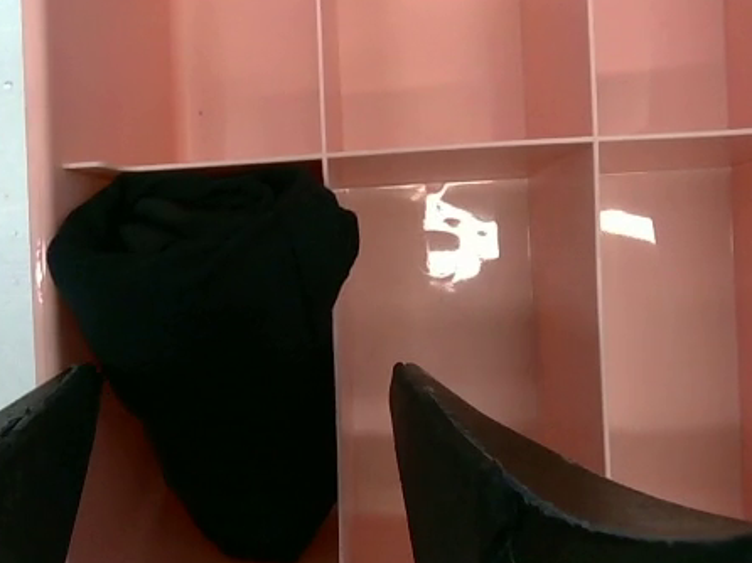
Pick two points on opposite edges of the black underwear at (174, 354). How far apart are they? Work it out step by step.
Physical span ≈ 5.7 cm
Edge pixels: (88, 347), (333, 369)
Span in pixels = √((333 - 88)² + (369 - 347)²) = 246 px
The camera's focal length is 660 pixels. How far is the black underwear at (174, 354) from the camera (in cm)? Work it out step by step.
Depth = focal length · physical span / span in pixels = 660 · 5.7 / 246 = 15.3 cm
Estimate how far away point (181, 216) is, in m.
0.145
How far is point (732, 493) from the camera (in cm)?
19.7
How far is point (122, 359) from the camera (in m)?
0.145
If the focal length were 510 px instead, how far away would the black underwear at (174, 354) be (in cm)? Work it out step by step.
Depth = focal length · physical span / span in pixels = 510 · 5.7 / 246 = 11.8 cm
